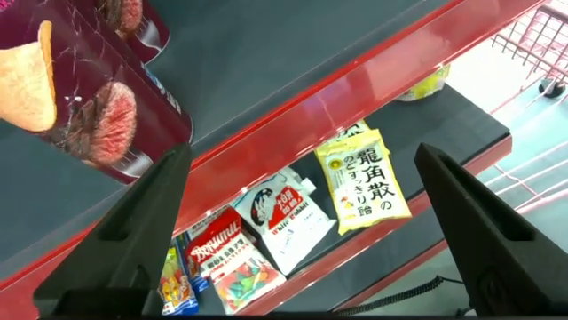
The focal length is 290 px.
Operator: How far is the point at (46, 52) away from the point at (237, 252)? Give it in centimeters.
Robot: Just about 48.5 cm.
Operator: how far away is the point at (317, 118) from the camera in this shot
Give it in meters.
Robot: Roughly 0.201 m from the viewpoint.
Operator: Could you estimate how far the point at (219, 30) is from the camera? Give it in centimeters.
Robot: I'd say 24.2 cm.
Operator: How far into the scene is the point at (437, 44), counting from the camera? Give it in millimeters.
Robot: The camera is 204 mm from the point at (437, 44).
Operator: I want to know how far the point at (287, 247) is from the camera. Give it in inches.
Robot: 21.5 in.
